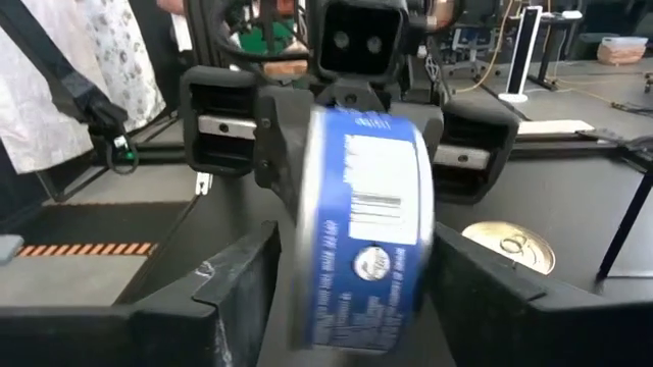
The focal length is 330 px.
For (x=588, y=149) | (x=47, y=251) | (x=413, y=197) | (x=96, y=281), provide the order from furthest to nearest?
1. (x=588, y=149)
2. (x=47, y=251)
3. (x=96, y=281)
4. (x=413, y=197)

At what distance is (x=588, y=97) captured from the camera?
3.518 meters

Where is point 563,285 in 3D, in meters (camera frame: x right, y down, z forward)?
(0.047, 0.021, 0.065)

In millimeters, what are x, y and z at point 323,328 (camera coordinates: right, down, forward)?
(0, 42, 94)

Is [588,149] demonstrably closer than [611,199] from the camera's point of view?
No

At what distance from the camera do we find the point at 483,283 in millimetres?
71

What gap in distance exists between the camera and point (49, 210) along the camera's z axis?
0.532 m

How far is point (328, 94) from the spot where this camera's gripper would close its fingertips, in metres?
0.109

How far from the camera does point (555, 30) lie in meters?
4.122

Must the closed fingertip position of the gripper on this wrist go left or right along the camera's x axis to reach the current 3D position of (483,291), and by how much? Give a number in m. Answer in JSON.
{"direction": "right", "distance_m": 0.023}

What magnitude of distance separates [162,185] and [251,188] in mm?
167

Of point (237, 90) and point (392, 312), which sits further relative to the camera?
point (237, 90)

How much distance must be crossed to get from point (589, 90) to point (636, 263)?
439.7 centimetres

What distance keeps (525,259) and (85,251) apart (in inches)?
20.64

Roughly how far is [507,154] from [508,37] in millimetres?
4931

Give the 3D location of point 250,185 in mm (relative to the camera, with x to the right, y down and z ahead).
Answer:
(-128, 7, 568)

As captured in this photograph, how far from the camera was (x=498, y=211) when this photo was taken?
461mm

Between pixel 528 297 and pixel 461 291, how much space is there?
2.1 cm

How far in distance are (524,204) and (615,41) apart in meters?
5.415

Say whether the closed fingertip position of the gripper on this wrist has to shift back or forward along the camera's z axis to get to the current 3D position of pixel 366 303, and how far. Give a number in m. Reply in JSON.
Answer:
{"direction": "back", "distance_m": 0.019}

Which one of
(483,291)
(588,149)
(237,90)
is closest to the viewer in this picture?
(483,291)

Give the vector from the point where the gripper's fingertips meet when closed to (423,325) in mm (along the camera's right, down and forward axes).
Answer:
(82, 118, 202)

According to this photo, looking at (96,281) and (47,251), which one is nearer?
(96,281)

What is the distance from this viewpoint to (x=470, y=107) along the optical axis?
0.181 metres

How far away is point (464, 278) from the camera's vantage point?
7.8 cm

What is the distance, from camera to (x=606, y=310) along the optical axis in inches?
1.73

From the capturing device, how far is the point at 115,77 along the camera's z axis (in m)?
2.850
